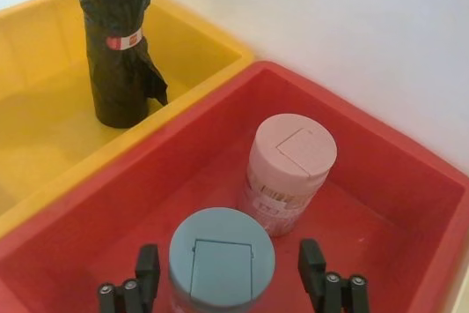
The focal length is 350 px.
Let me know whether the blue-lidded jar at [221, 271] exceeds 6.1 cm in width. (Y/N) N
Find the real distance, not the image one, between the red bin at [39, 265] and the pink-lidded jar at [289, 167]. around 15 cm
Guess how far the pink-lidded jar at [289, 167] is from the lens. around 20 cm
